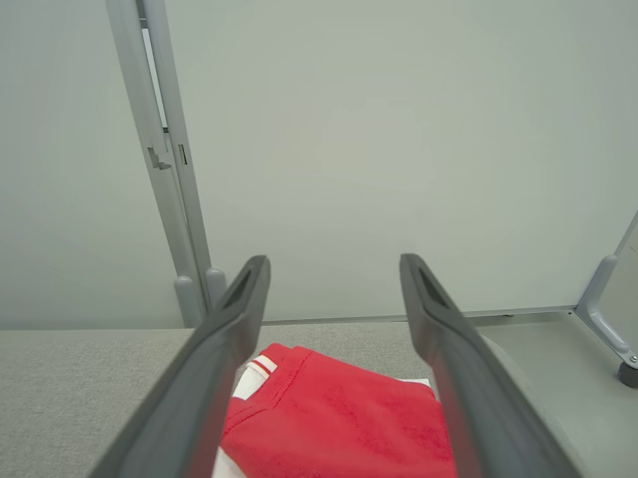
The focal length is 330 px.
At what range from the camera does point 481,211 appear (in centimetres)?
64.4

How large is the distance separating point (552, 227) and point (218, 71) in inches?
27.63

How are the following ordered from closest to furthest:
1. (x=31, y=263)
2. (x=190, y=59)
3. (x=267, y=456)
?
(x=267, y=456)
(x=190, y=59)
(x=31, y=263)

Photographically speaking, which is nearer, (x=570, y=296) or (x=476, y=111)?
(x=476, y=111)

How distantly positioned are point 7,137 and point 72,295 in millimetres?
316

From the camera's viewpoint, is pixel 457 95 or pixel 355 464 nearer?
pixel 355 464

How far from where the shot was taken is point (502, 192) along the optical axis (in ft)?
2.051

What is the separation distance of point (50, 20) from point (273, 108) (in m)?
0.320

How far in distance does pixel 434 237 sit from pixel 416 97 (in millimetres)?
276

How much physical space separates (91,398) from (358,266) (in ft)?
1.628

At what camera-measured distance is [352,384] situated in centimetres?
25.8

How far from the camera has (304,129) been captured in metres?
0.540

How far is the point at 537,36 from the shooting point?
491 mm

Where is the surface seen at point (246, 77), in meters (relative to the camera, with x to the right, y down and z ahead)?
(-0.110, -0.245, 0.496)

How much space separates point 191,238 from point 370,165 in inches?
14.20

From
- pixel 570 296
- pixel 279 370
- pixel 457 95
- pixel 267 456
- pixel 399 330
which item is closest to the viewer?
pixel 267 456

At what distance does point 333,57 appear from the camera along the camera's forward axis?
490 millimetres

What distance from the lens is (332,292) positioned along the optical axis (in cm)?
72.0

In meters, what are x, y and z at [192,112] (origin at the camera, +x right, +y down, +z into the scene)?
(-0.199, -0.199, 0.516)

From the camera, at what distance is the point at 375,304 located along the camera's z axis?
29.38 inches

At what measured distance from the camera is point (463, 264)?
707 millimetres

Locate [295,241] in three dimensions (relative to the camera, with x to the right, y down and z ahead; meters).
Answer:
(-0.045, 0.004, 0.647)
